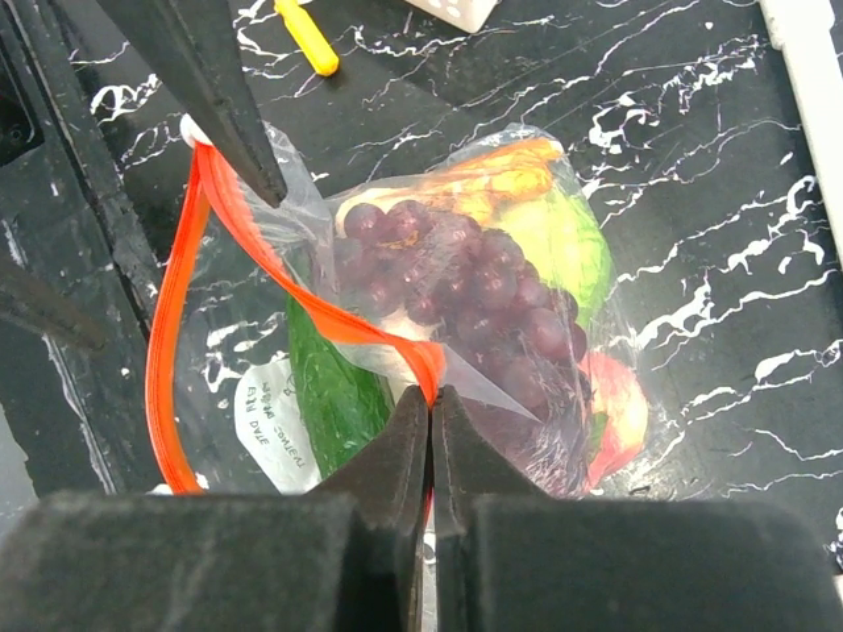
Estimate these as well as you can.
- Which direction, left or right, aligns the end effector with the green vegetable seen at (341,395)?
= left
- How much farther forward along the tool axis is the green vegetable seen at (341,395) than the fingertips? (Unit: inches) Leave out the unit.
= 2.0
